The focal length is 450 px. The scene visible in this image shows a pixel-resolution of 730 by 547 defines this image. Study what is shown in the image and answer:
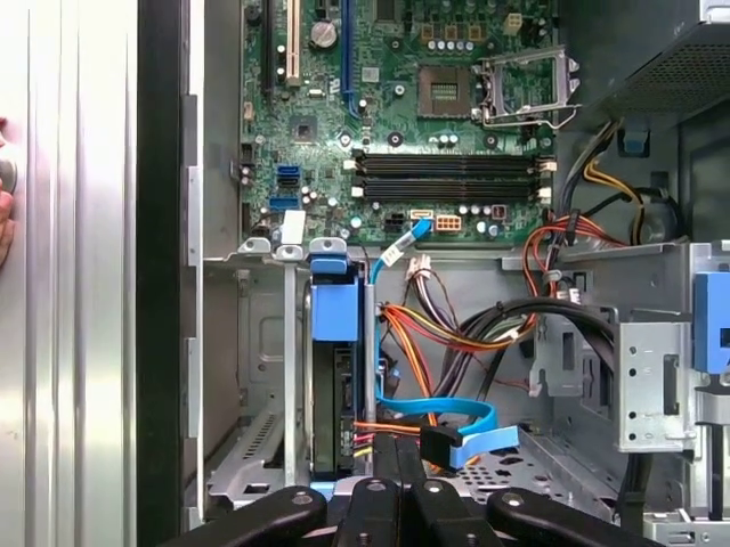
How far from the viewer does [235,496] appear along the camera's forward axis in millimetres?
212

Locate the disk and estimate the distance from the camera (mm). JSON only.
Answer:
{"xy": [333, 389], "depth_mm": 216}

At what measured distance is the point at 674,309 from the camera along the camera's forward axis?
21.8 centimetres

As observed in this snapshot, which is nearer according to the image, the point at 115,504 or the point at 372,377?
the point at 372,377

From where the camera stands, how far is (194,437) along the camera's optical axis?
0.20 metres

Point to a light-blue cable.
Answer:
(440, 405)

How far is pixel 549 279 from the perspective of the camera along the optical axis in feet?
1.07

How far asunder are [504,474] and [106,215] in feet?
1.17

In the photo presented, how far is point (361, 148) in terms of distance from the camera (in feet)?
1.15

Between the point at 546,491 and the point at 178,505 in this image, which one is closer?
the point at 178,505

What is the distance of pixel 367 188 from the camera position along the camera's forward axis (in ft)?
1.13

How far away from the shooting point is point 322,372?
0.21 meters

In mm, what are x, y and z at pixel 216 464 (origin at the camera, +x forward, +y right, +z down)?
(250, -83, 103)

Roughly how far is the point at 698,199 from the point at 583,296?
0.435 ft

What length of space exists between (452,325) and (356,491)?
0.23 m

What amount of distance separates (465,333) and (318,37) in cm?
25.0

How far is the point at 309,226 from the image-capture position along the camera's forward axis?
350mm

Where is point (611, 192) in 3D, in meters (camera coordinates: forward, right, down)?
(0.363, 0.200, -0.071)

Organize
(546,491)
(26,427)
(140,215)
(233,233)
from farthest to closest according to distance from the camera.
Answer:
(26,427) > (233,233) > (546,491) > (140,215)
